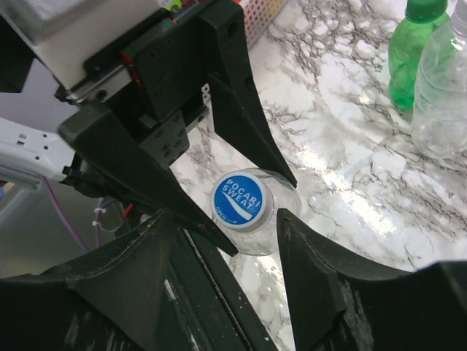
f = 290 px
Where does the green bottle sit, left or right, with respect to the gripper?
right
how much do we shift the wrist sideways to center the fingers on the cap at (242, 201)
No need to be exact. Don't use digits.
right: ten millimetres
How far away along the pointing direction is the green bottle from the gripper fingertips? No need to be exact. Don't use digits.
one hundred eighty-seven millimetres
